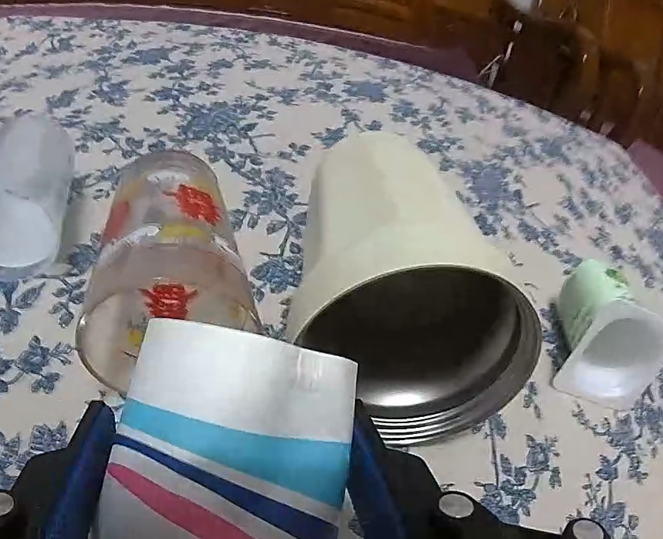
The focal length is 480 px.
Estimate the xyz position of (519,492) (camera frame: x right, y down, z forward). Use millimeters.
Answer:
(89, 95, 185)

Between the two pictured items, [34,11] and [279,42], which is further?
[34,11]

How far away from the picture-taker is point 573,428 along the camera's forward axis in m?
0.219

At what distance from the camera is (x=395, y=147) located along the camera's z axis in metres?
0.222

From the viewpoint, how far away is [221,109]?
37.6 centimetres

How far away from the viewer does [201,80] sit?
16.33 inches

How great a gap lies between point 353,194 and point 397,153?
44mm

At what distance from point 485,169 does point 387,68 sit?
23.3 centimetres

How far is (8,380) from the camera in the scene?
0.522 ft

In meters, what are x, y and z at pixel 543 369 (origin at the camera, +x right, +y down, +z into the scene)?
(0.121, 0.053, 0.244)

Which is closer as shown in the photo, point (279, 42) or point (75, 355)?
point (75, 355)

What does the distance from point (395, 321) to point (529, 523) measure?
0.110m

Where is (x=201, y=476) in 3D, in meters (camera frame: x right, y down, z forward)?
(-0.023, 0.038, 0.080)

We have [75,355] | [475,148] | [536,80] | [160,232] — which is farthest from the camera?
[536,80]

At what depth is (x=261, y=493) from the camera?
82 millimetres

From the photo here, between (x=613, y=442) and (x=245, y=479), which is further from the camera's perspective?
(x=613, y=442)

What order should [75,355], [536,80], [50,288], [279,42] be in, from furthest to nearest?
[536,80], [279,42], [50,288], [75,355]

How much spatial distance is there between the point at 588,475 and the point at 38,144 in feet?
1.083

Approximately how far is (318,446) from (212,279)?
80mm

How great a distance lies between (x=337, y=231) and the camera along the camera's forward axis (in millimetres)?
170

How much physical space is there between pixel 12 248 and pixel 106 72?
28.4 centimetres

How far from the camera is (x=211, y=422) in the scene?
3.30 inches

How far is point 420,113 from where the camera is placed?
18.41 inches
